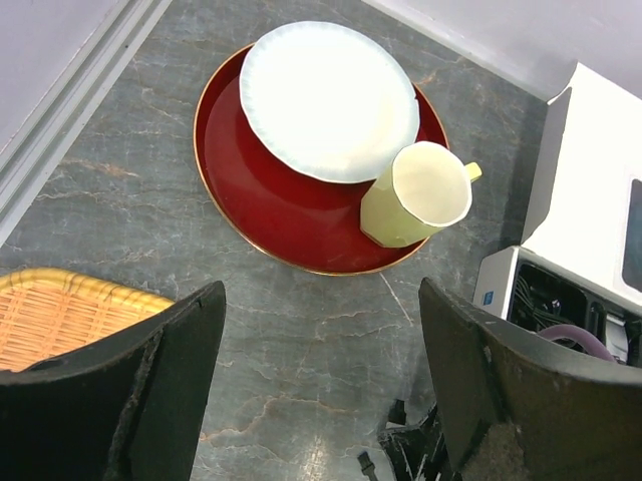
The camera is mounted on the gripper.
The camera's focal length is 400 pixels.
Drag the yellow mug horizontally toward the nearest side edge of the frame. Which of its sides is at the back, right or left?
Left.
To close up the packing gap between the gripper and the yellow mug, which direction should the yellow mug be pushed, as seen from the camera, right or left?
Left.
